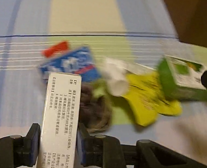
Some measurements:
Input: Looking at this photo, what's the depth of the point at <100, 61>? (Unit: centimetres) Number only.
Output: 33.3
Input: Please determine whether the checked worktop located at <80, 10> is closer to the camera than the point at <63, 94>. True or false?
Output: False
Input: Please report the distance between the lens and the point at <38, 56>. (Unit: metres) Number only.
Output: 0.317
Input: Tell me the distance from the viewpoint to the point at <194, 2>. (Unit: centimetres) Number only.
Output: 33.4
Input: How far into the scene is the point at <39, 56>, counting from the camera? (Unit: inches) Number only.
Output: 12.5
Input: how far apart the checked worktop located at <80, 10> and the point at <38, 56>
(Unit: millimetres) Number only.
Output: 149
